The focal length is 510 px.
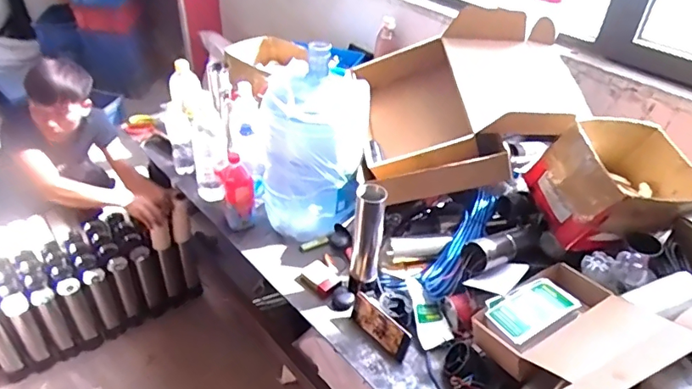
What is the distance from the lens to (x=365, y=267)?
3.918ft

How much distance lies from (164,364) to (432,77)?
4.171ft

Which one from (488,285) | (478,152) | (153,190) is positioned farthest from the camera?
(153,190)

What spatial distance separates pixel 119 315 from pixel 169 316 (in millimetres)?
165

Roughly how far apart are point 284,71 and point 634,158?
37.78 inches

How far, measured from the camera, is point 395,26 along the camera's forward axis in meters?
2.15

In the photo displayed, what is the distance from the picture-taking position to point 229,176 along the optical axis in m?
1.38

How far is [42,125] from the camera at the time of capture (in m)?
1.79

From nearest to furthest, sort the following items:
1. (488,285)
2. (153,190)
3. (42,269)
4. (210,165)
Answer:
(488,285) → (210,165) → (42,269) → (153,190)

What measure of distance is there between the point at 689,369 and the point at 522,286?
0.33m

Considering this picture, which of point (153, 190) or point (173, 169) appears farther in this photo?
point (153, 190)

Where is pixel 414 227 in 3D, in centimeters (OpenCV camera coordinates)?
(17.9, 8.6, 133.8)

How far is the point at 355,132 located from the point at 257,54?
1050 millimetres

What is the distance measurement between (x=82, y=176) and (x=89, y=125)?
0.685 feet

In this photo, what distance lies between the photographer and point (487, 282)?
1.14 meters

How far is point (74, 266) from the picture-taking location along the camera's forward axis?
1692mm

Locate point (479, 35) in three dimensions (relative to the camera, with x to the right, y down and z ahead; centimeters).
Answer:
(39.4, -47.0, 150.9)

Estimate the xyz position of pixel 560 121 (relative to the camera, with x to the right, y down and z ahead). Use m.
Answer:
(0.507, -0.173, 1.211)

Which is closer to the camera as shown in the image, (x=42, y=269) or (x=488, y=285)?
(x=488, y=285)

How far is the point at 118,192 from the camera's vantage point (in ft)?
5.92

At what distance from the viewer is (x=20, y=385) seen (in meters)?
1.65

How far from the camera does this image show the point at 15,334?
1.66 meters
